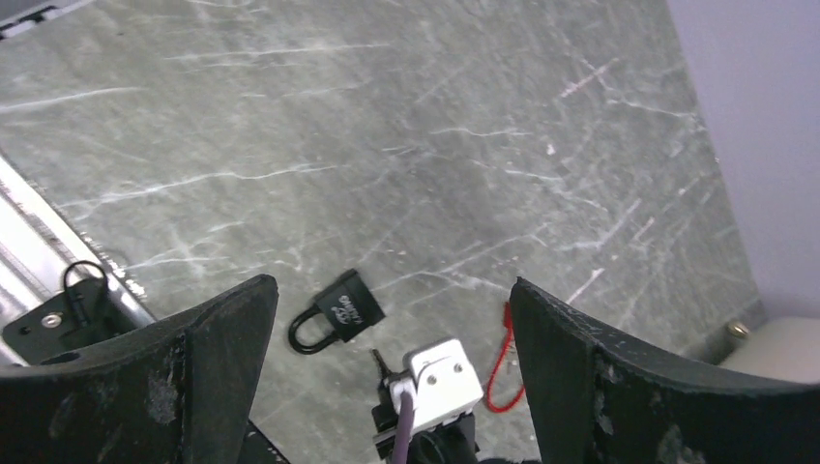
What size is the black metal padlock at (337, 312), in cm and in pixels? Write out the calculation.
Physical size ≈ 8.9 cm
Endpoints: (290, 344), (369, 292)
Size in the image = √((369 − 290)² + (344 − 292)²) = 95 px
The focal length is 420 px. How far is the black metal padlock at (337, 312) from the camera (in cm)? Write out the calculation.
Distance = focal length × physical size ÷ size in the image = 420 × 8.9 ÷ 95 = 39.3 cm
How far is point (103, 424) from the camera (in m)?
0.07
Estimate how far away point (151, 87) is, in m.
0.33
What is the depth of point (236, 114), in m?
0.36
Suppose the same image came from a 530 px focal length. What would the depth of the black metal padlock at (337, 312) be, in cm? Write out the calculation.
Distance = focal length × physical size ÷ size in the image = 530 × 8.9 ÷ 95 = 49.7 cm
